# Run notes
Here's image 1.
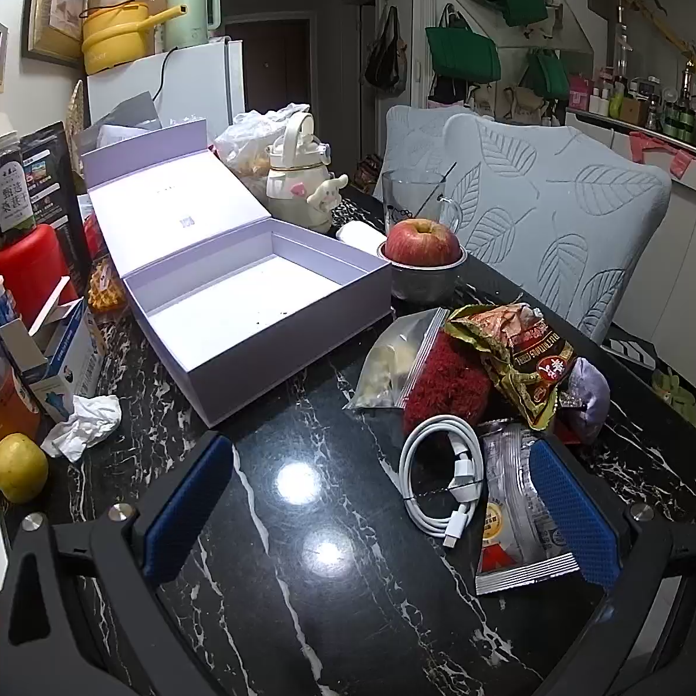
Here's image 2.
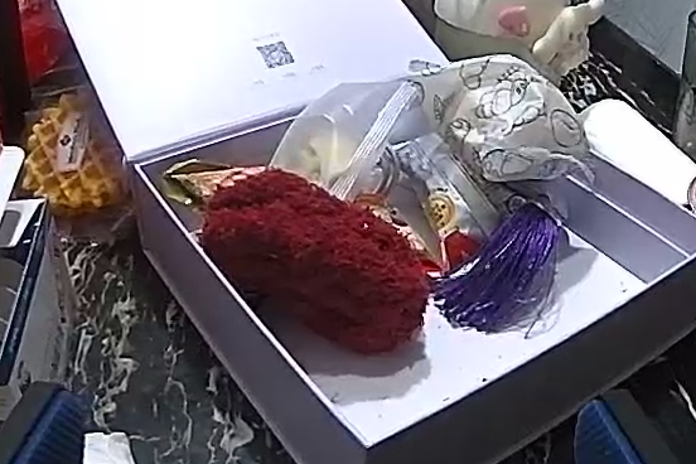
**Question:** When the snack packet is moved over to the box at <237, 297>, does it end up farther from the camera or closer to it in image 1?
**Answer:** Farther.

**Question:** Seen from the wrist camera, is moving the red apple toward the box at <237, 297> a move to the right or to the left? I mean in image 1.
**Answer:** Left.

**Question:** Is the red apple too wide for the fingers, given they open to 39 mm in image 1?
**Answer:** Yes.

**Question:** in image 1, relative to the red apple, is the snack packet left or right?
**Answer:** Right.

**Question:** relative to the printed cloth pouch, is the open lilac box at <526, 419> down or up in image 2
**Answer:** Down.

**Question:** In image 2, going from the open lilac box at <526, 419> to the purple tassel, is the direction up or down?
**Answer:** Up.

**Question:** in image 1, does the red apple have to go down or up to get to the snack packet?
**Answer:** Down.

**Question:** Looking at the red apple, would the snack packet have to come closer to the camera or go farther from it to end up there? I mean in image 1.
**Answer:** Farther.

